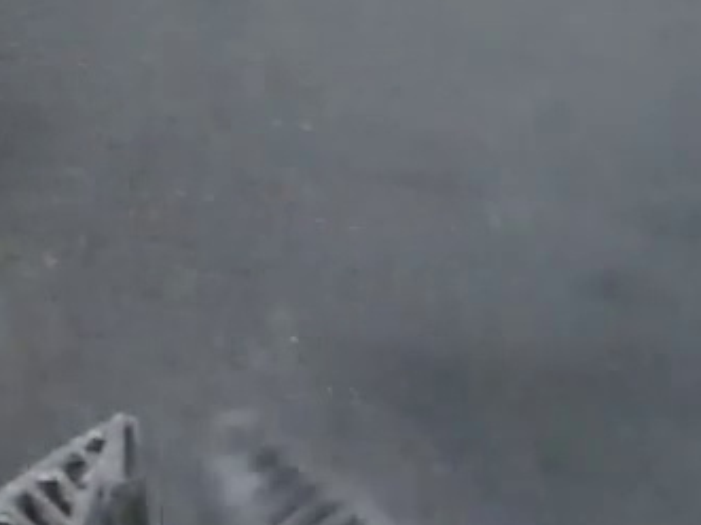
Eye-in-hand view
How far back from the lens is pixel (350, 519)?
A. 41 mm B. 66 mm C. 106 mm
C.
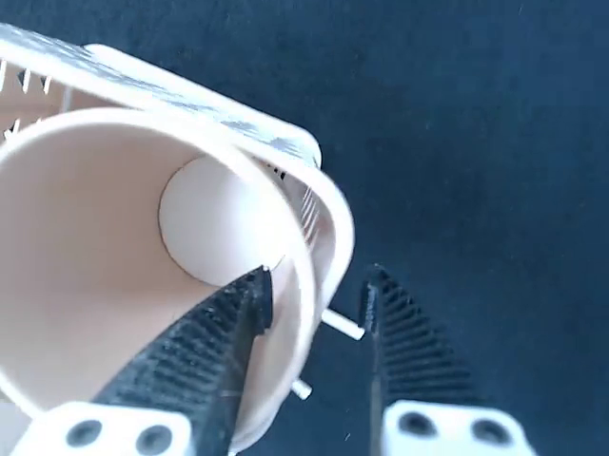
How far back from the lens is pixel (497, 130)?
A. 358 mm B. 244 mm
B.
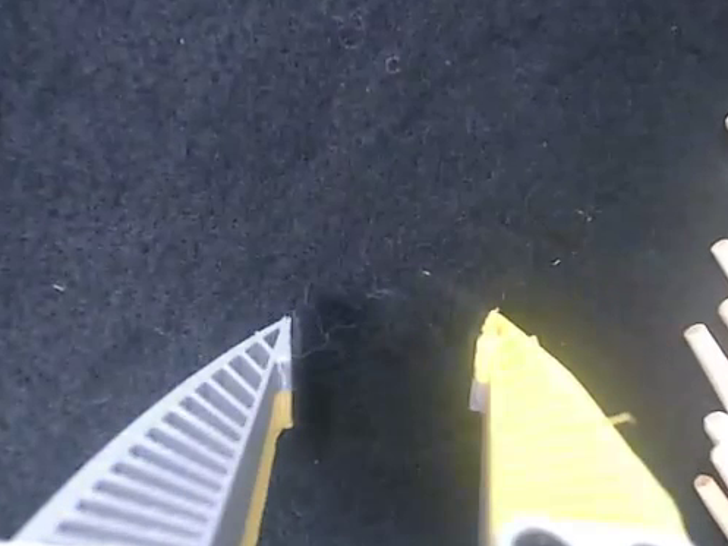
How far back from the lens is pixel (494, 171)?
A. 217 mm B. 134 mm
B.
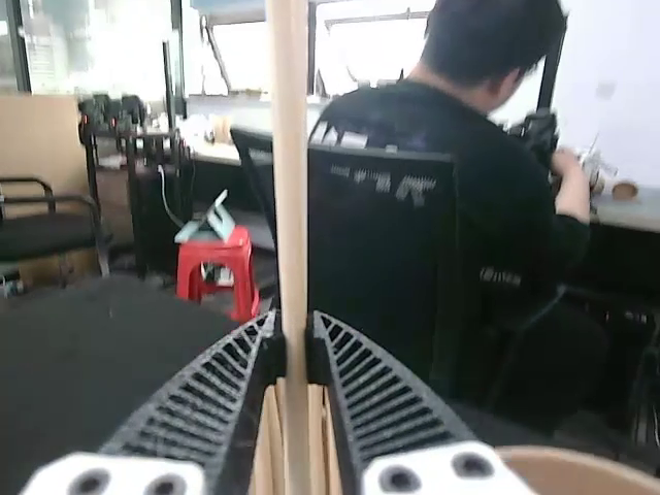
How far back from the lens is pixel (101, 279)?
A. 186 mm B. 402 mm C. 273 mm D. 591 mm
D.
